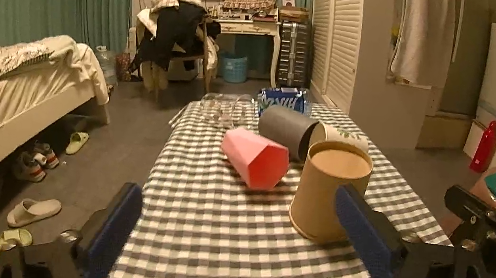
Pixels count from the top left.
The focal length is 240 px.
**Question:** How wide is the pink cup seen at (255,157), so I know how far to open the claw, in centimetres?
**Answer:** 6.2 centimetres

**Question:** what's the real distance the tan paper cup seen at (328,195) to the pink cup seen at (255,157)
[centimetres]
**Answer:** 10.5 centimetres

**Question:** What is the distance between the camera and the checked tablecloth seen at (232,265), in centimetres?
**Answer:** 20.6 centimetres

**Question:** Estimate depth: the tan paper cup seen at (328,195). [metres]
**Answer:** 0.217 metres

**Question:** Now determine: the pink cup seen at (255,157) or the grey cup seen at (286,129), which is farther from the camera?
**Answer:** the grey cup

